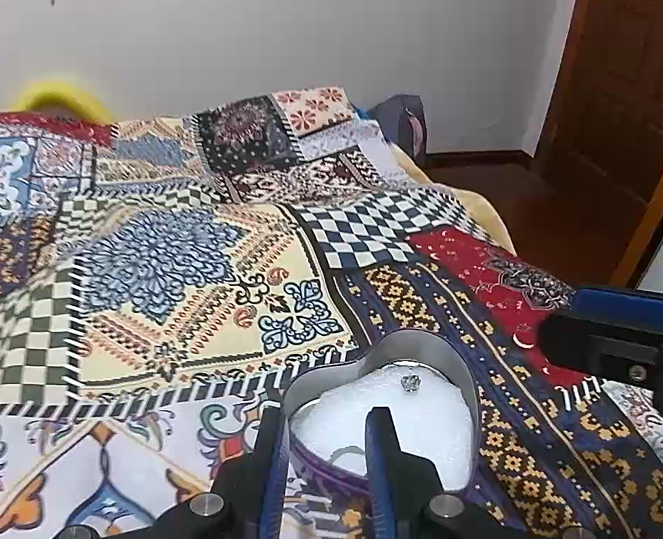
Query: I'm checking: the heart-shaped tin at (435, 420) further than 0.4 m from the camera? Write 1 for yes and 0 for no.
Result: 0
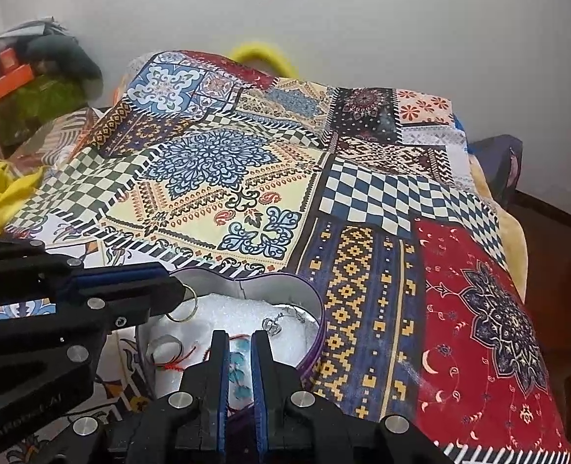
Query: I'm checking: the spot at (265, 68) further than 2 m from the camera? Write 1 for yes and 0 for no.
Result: 0
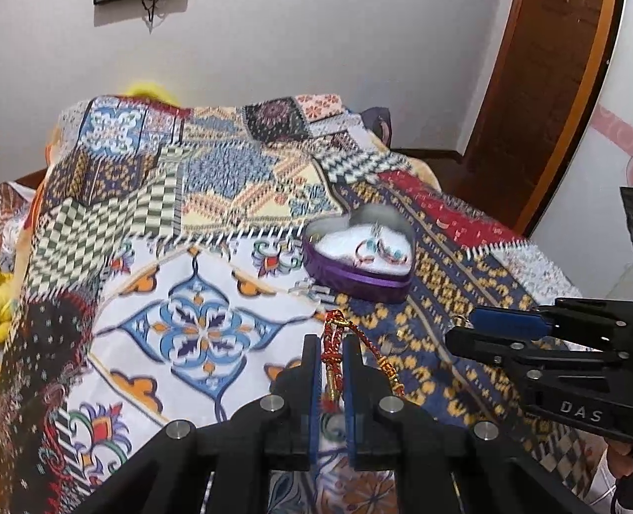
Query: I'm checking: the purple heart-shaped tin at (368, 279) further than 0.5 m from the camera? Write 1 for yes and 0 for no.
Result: 0
